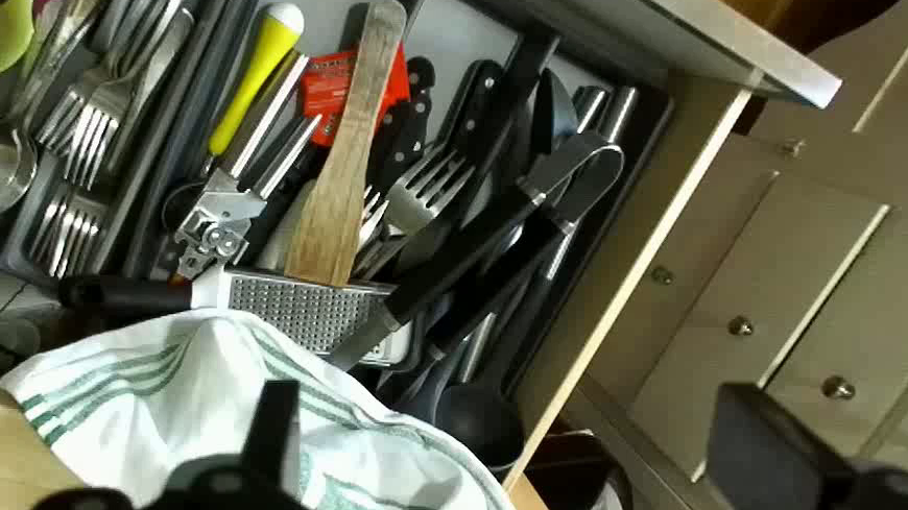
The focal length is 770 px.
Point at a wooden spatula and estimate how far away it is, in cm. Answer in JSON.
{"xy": [325, 242], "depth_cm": 57.5}
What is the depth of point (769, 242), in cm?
114.9
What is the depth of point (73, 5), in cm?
50.2
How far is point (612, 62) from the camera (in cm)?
58.2
